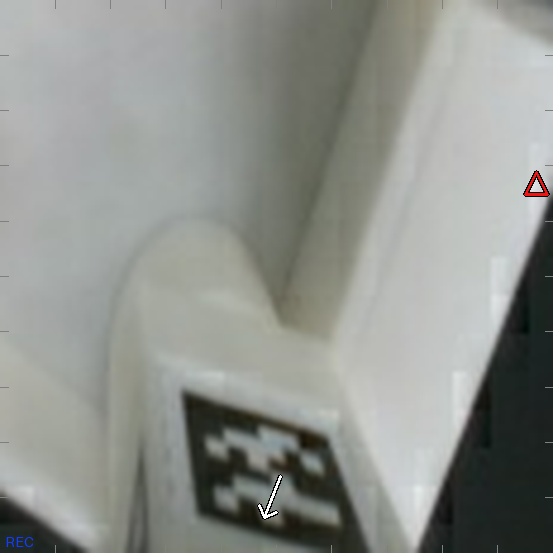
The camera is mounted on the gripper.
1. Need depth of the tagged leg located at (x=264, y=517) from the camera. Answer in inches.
3
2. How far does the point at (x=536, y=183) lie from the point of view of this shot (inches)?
5
